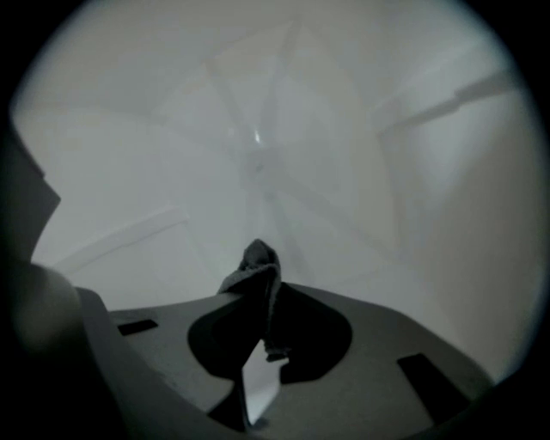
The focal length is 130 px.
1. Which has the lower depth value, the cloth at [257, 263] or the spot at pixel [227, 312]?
the spot at pixel [227, 312]
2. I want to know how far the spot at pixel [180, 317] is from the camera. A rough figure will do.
approximately 44 millimeters
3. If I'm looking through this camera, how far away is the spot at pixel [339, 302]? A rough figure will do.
approximately 63 millimeters
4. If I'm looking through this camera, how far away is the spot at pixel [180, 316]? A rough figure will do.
approximately 45 millimeters
